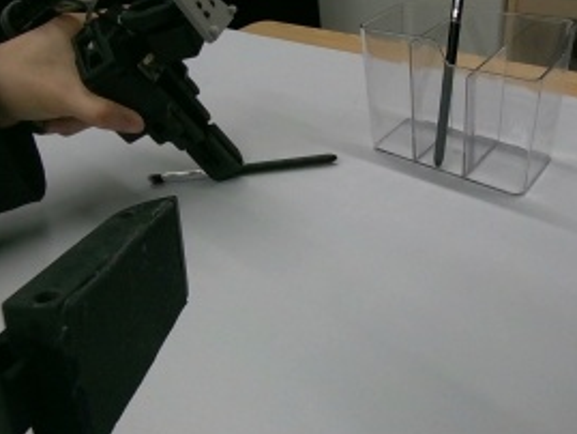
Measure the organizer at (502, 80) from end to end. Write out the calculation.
Actual size ≈ 13.1 cm
Edge pixels: (367, 87), (559, 107)
Size in the image = √((559 - 367)² + (107 - 87)²) = 193 px
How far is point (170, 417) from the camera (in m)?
0.218
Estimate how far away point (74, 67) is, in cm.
28.7
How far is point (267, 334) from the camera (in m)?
0.250
